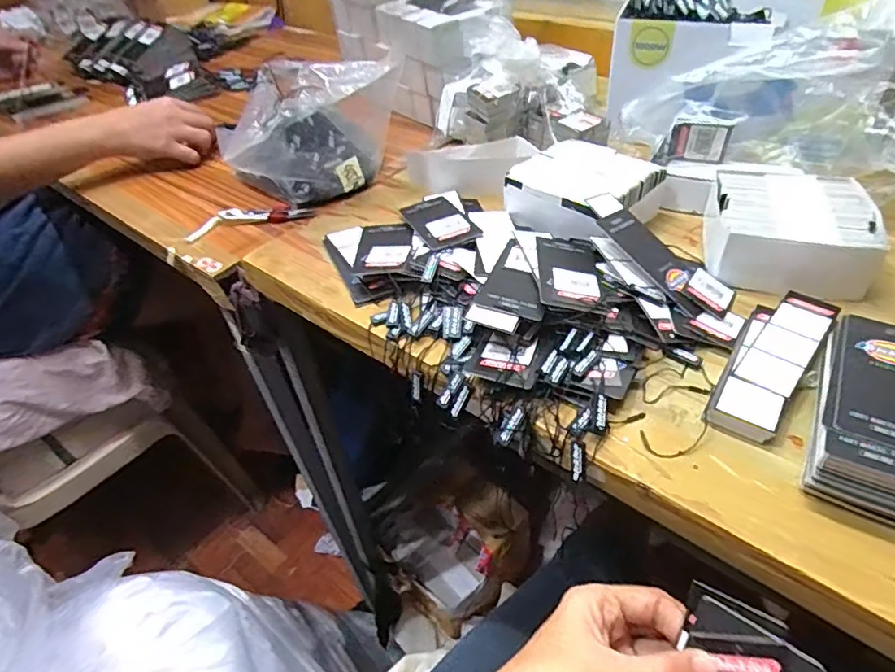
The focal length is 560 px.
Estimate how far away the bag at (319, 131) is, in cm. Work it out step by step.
Edges: (218, 131), (387, 131)
True size: about 17.2 cm
Size in pixels = 387 - 218 = 169 px
Distance = focal length * true size / size in pixels = 560 * 17.2 / 169 = 57.0 cm
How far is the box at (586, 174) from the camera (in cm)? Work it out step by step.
Edges: (504, 177), (659, 207)
True size: about 14.9 cm
Size in pixels = sqrt((659 - 504)^2 + (207 - 177)^2) = 158 px
Distance = focal length * true size / size in pixels = 560 * 14.9 / 158 = 52.8 cm
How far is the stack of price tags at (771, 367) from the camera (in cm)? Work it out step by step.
Edges: (802, 294), (732, 435)
True size: about 10.9 cm
Size in pixels = sqrt((802 - 732)^2 + (435 - 294)^2) = 157 px
Distance = focal length * true size / size in pixels = 560 * 10.9 / 157 = 38.9 cm
